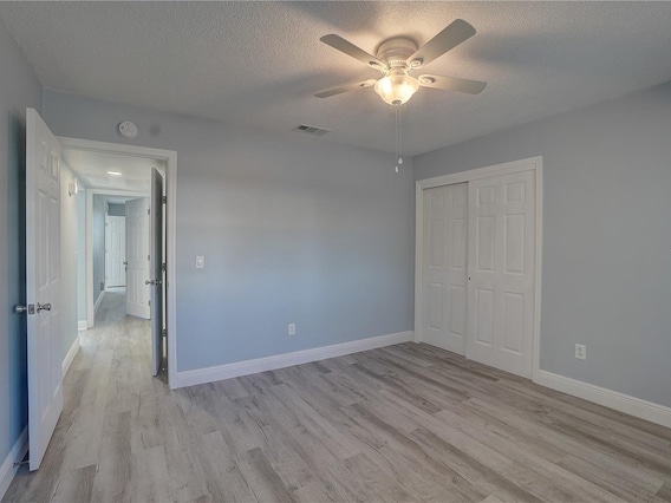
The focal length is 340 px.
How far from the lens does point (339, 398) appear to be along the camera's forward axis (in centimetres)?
296

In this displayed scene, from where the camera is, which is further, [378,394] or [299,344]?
[299,344]

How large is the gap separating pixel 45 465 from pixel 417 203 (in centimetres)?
423

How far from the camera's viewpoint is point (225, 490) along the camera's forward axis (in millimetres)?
1868

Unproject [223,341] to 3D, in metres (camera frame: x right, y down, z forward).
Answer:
(-1.09, 0.89, 3.39)

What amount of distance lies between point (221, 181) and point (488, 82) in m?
2.43

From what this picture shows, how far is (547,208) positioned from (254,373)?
3.27 meters

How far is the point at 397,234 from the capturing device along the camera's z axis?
4.56 meters

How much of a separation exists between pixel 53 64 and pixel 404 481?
11.1 ft

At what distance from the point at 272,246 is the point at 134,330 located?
314cm

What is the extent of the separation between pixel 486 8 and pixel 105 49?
2173 millimetres

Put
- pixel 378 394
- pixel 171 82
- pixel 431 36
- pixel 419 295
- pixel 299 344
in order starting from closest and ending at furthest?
pixel 431 36
pixel 171 82
pixel 378 394
pixel 299 344
pixel 419 295

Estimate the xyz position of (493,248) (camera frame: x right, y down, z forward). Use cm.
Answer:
(169, -3, 367)

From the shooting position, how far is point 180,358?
10.4 ft

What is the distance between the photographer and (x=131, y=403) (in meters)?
2.86

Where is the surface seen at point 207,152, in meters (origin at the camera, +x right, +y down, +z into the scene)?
(-1.21, -0.94, 3.28)

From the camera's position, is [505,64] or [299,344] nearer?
[505,64]

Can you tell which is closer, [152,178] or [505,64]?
[505,64]

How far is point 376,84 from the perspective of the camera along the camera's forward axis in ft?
6.66

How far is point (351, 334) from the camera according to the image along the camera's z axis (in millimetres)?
4190

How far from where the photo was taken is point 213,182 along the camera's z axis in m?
3.30

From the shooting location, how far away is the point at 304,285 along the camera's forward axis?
3850mm

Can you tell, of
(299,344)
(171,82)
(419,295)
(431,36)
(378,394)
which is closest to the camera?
(431,36)
